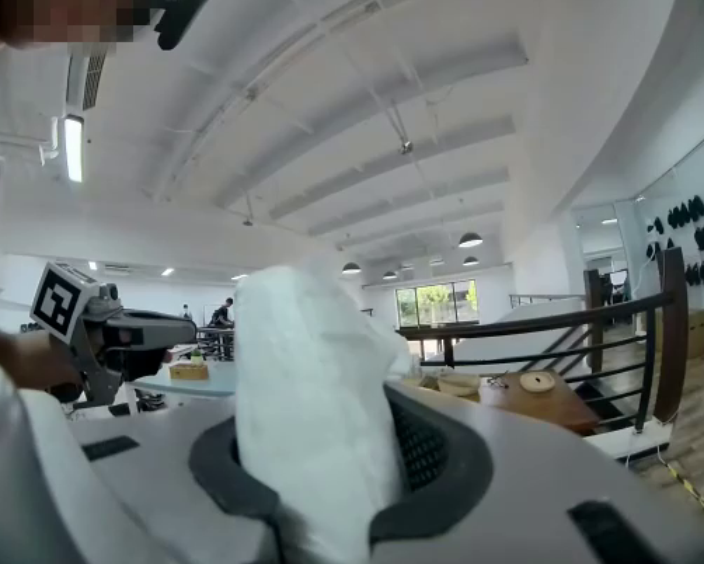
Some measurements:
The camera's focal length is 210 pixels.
(1) Which is closer to the camera if you compare the spot at pixel (199, 176) and the spot at pixel (233, 187)?
1) the spot at pixel (233, 187) 2) the spot at pixel (199, 176)
Solution: 2
(2) Can you measure the spot at pixel (233, 187) to the spot at pixel (391, 233)?
1) 14.82 m 2) 9.95 m 3) 6.67 m 4) 4.48 m
Solution: 4
(3) From the camera's point of view, which is nearer: the spot at pixel (391, 233) or the spot at pixel (424, 171)?
1) the spot at pixel (424, 171) 2) the spot at pixel (391, 233)
Solution: 1
(4) Along the viewing direction, how far away is the spot at pixel (197, 204)?
1) 3.67 m 2) 5.78 m 3) 9.09 m
Solution: 1
(5) For this image, determine the depth of the spot at pixel (327, 180).
1) 2.79 m 2) 4.13 m
Solution: 2
(6) Give me the range from the camera to the spot at pixel (275, 170).
1) 3.05 m 2) 6.04 m
Solution: 1
(7) Determine the distance from the spot at pixel (327, 180) to the spot at pixel (199, 176).
1) 1.59 m 2) 2.45 m
Solution: 2
